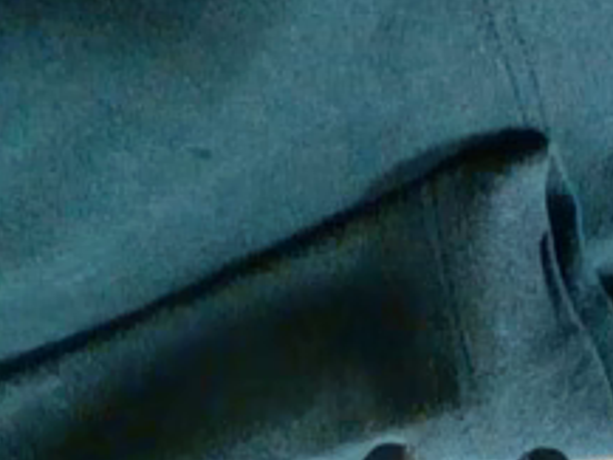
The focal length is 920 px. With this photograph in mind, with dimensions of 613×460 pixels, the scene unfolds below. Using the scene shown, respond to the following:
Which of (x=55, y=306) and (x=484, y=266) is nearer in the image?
(x=484, y=266)

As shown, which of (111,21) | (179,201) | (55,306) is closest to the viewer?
(111,21)

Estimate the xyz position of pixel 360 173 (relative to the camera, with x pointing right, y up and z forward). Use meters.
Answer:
(0.009, 0.009, 0.153)

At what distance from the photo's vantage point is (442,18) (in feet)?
0.423

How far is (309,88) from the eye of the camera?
0.460 feet

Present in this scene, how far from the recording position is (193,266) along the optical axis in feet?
0.566

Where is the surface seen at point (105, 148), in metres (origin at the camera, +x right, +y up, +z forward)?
(-0.031, 0.013, 0.151)

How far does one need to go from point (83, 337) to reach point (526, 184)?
0.306 feet

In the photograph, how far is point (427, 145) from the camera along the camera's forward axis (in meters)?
0.147

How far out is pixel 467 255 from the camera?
0.150 meters

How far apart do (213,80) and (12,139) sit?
3.5 centimetres

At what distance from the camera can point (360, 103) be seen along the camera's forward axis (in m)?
0.142

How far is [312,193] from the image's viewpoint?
15.8 cm

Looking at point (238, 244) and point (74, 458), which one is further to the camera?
point (74, 458)

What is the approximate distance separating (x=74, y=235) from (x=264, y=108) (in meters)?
0.044

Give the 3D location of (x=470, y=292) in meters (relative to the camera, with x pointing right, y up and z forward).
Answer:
(0.028, -0.010, 0.153)

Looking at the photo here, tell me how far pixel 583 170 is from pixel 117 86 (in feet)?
0.240

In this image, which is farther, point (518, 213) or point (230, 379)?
point (230, 379)

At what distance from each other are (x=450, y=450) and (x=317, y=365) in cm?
3.0

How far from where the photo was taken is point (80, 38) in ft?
0.458

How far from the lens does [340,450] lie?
173 millimetres

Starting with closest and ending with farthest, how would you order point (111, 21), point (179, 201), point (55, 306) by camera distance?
point (111, 21) < point (179, 201) < point (55, 306)

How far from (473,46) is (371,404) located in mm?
70
